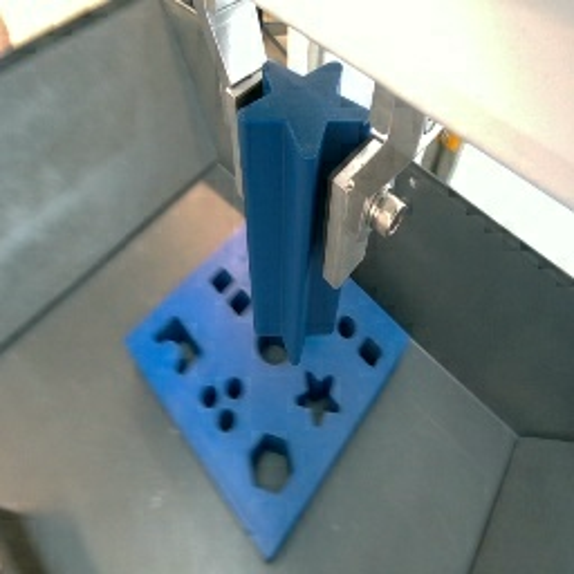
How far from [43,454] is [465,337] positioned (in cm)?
48.4

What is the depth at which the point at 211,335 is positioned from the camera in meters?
0.391

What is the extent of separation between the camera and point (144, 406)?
1.332 feet

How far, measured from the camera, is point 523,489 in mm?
356

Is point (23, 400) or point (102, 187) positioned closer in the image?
point (23, 400)

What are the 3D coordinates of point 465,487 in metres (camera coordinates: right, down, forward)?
(0.200, 0.163, 0.375)

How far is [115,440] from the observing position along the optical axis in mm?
389

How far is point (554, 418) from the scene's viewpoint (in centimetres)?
36.5

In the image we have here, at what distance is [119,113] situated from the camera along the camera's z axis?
0.498m

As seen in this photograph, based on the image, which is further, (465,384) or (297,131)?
(465,384)

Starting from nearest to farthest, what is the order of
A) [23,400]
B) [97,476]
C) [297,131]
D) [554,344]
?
[297,131] → [554,344] → [97,476] → [23,400]

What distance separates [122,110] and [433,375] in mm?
502

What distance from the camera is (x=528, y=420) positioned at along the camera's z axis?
385 mm

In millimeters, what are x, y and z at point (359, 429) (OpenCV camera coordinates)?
(91, 123, 400)

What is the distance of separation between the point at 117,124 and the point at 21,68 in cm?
11.6

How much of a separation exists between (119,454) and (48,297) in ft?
0.645

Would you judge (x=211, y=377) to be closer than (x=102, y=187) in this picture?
Yes

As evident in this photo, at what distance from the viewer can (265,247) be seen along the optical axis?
0.458 feet

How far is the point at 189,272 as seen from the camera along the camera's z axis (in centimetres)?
48.7

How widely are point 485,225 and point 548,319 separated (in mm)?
90

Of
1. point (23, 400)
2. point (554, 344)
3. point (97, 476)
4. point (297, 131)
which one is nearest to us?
point (297, 131)

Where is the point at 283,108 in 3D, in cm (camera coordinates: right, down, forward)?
(0.1, -4.5, 11.7)

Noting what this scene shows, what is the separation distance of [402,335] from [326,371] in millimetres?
95
